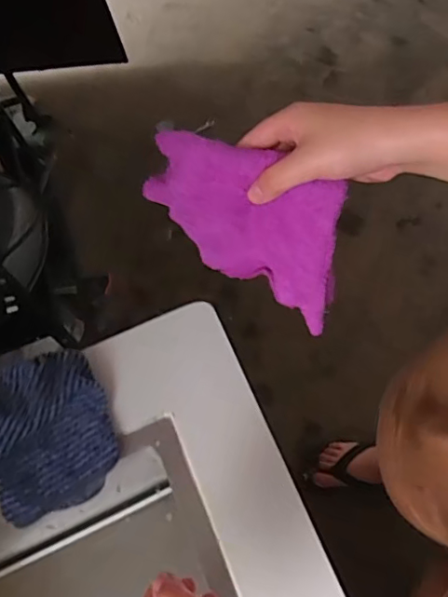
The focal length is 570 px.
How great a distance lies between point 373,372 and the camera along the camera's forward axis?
4.167ft

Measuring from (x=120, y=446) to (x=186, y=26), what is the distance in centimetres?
148.4

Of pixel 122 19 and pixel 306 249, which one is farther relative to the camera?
pixel 122 19

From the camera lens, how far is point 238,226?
0.463 metres

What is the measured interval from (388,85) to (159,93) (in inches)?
26.99

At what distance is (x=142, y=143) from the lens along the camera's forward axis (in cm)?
172.7

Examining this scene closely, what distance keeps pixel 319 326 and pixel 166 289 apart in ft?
3.247

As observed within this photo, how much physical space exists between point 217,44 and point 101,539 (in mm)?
1441

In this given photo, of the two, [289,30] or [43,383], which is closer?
[43,383]

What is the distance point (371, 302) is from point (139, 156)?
845 millimetres

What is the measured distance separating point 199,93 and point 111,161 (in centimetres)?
34.0

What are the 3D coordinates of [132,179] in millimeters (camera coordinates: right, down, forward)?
(-279, -369, 1750)

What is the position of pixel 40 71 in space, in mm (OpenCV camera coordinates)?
(-484, -603, 1506)

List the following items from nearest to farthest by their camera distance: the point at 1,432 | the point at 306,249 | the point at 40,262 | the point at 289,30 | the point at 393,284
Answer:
the point at 306,249 → the point at 1,432 → the point at 40,262 → the point at 393,284 → the point at 289,30

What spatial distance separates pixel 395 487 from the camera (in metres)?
0.565

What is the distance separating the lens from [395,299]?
1.390 m

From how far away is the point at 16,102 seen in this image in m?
1.498

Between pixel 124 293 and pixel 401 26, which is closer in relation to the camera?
pixel 124 293

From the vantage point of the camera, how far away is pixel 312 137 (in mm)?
382

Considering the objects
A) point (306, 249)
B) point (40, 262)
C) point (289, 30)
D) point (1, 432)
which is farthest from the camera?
point (289, 30)

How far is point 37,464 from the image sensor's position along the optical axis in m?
0.561

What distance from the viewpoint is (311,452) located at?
1215mm

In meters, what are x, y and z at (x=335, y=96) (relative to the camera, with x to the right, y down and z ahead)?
(0.339, -0.616, 1.670)
